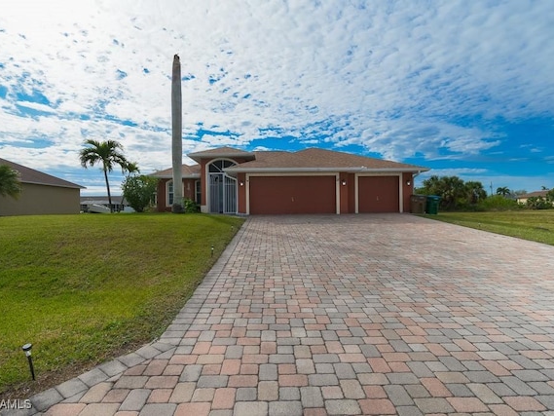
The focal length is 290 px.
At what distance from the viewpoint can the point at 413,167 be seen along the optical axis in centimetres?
1764

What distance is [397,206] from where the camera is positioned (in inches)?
720

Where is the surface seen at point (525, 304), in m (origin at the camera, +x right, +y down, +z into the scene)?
(3.49, 1.36, 4.14)

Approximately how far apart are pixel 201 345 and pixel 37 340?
1771mm

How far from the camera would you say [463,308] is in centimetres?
399

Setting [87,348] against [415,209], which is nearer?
[87,348]

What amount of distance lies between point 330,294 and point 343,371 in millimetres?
1980

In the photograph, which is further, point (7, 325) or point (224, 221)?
point (224, 221)

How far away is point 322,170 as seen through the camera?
54.9 feet

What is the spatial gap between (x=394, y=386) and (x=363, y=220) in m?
12.2

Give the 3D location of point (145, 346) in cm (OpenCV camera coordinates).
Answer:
(-135, 142, 299)

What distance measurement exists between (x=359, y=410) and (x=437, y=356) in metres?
1.17

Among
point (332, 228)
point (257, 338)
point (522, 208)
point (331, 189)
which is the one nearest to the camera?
point (257, 338)

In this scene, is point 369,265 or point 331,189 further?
point 331,189

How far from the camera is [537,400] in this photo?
2210 mm

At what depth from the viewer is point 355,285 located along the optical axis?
4.92 m

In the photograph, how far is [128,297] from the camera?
14.9 ft

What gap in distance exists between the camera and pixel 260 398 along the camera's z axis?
2.22m

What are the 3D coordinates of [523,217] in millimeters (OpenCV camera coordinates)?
(14658, 577, 17499)

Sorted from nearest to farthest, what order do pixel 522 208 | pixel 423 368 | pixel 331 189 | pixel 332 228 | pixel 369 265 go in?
pixel 423 368 → pixel 369 265 → pixel 332 228 → pixel 331 189 → pixel 522 208

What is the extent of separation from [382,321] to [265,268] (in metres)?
2.96

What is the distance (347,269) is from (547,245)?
663cm

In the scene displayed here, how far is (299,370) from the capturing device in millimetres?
2574
